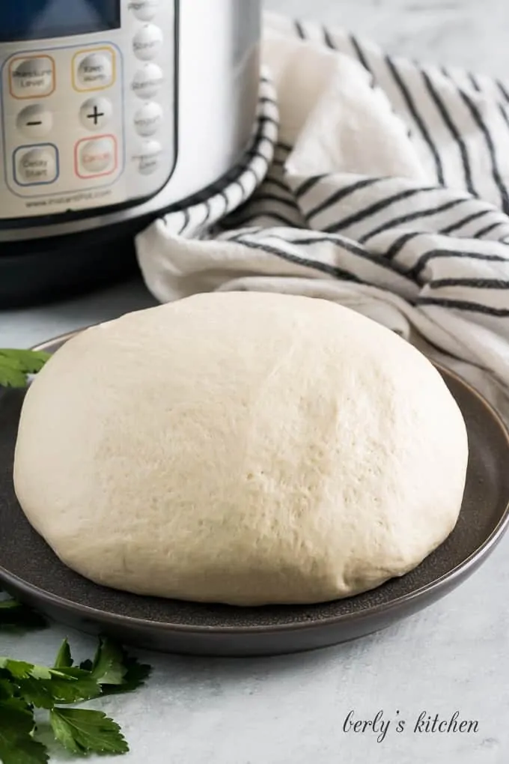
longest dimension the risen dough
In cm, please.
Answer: Around 18.9 cm, longest side.
